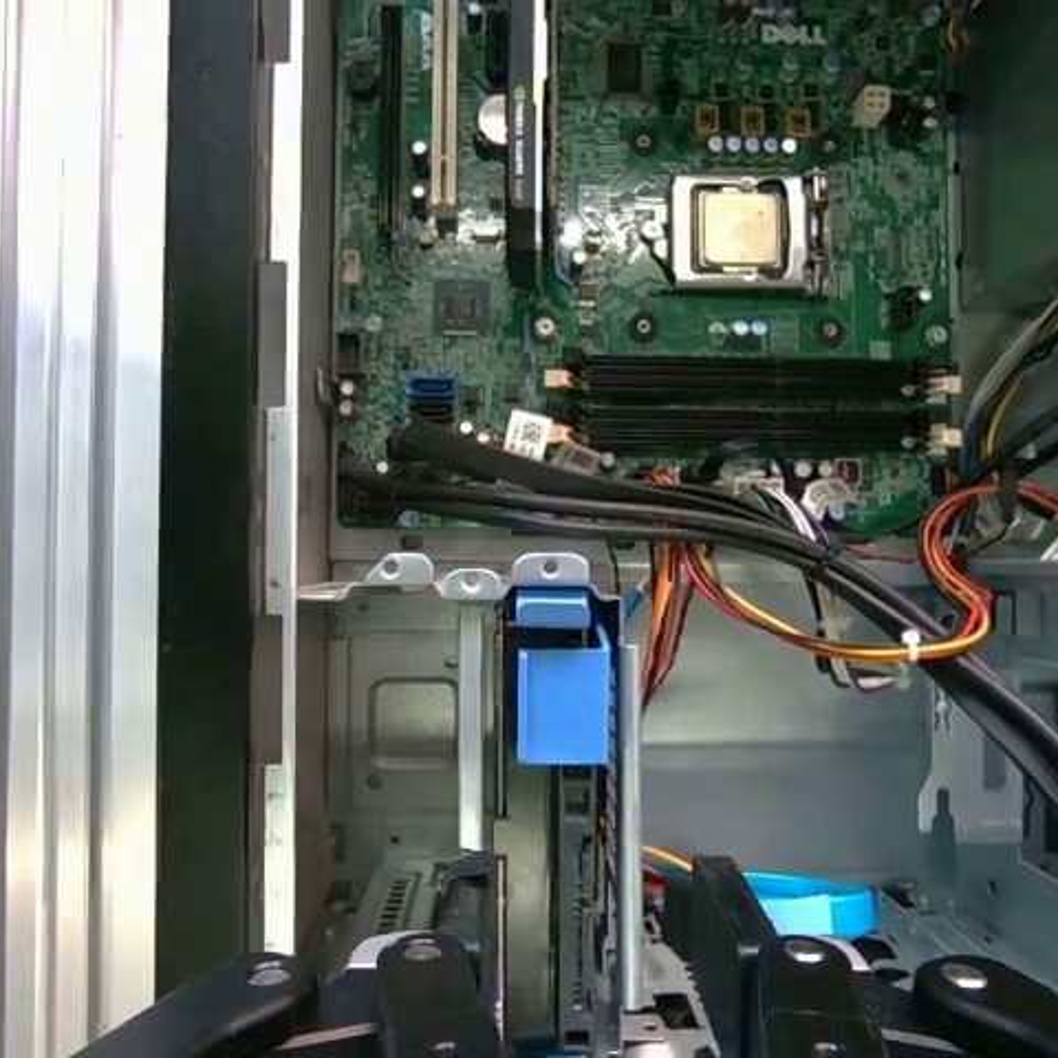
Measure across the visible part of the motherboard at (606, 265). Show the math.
True size ≈ 24.6 cm
Endpoints: (338, 265), (951, 265)
Size in the image = 951 - 338 = 613 px
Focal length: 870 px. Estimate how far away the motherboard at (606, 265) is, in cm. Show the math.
Distance = focal length · true size / size in the image = 870 · 24.6 / 613 = 34.9 cm
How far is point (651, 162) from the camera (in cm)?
34.9
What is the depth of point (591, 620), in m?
0.208
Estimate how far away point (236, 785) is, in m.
0.178
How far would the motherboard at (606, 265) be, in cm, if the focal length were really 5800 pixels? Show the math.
Distance = focal length · true size / size in the image = 5800 · 24.6 / 613 = 232.8 cm
